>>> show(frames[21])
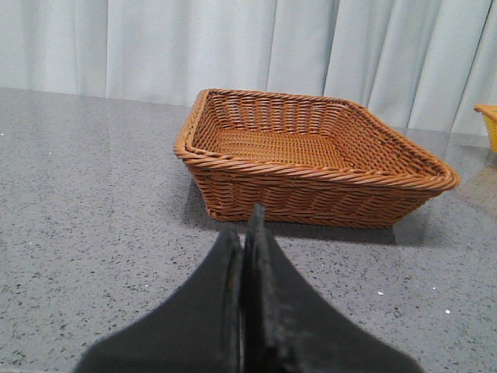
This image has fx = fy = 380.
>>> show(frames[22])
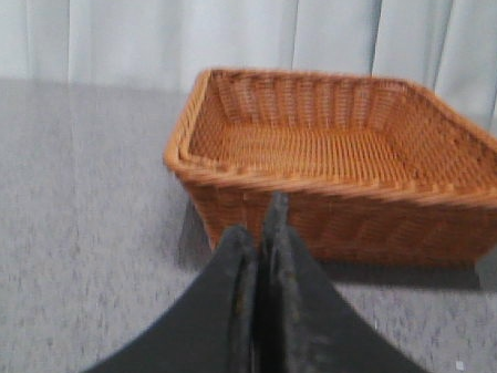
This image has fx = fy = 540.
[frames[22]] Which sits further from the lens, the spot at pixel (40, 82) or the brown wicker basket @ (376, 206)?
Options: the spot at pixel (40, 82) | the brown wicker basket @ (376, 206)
the spot at pixel (40, 82)
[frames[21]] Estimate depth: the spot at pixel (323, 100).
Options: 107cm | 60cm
60cm
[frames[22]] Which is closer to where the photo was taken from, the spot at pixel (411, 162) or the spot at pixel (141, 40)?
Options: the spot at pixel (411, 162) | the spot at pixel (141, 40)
the spot at pixel (411, 162)
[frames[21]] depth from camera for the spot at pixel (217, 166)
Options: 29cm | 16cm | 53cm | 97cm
29cm
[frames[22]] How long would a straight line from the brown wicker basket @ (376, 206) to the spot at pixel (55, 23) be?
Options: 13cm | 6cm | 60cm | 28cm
60cm
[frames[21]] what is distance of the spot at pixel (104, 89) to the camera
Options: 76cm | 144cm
76cm
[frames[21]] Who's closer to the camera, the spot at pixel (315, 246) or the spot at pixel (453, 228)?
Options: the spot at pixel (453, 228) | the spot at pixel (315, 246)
the spot at pixel (315, 246)
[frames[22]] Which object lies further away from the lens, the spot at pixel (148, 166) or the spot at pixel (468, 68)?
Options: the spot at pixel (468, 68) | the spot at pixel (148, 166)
the spot at pixel (468, 68)
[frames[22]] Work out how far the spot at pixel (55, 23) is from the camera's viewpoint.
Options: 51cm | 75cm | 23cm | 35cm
75cm
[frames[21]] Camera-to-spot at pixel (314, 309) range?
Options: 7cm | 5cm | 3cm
7cm
